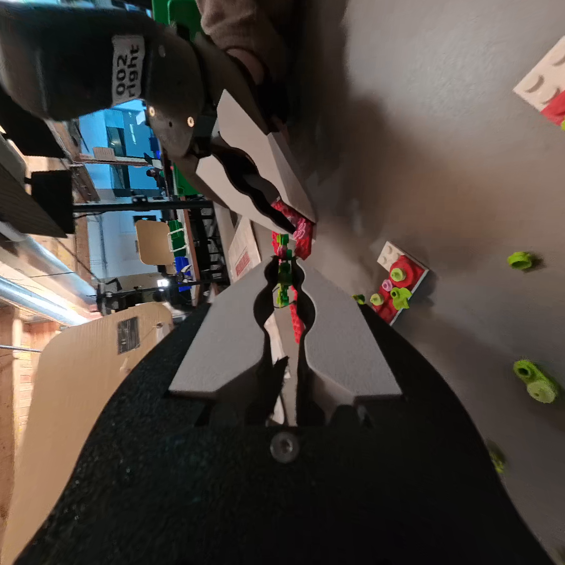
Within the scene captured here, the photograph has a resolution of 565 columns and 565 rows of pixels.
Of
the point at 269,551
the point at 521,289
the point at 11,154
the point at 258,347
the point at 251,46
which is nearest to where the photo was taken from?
the point at 269,551

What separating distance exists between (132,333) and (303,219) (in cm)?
43.2

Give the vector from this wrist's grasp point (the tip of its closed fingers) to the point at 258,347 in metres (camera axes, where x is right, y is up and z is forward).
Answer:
(-0.008, -0.036, -0.075)

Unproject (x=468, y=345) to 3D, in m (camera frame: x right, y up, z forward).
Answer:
(0.096, -0.033, 0.122)

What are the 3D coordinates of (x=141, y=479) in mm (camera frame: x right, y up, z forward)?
(-27, -37, 45)

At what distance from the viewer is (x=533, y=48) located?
88mm

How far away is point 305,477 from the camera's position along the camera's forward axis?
4.5cm

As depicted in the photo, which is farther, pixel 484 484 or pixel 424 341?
pixel 424 341

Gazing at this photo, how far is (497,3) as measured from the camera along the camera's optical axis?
9.5 cm

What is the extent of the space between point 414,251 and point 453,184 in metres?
0.039

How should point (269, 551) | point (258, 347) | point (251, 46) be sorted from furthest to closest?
point (251, 46) → point (258, 347) → point (269, 551)

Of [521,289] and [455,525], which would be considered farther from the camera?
[521,289]

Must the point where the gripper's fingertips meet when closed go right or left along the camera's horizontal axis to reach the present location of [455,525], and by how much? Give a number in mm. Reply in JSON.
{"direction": "right", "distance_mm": 29}

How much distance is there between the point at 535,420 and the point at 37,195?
797 millimetres

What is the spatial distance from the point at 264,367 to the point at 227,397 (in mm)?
14

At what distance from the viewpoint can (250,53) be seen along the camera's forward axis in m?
0.180

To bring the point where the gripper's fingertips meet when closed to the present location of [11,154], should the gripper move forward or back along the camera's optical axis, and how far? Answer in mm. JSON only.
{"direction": "forward", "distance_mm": 333}

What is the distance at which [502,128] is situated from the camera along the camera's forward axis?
99mm

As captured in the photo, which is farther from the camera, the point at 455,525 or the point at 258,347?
the point at 258,347

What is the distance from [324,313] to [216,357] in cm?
4.2

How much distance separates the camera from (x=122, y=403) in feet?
0.200

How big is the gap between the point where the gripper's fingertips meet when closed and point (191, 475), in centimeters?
12.0

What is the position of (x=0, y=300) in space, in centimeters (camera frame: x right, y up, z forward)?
(-337.6, -21.6, 283.4)

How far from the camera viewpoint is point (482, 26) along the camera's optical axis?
0.100 m

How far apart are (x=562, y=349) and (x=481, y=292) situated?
3.3 centimetres

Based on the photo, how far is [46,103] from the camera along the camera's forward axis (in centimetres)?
12.2

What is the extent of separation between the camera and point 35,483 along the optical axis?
32.9 cm
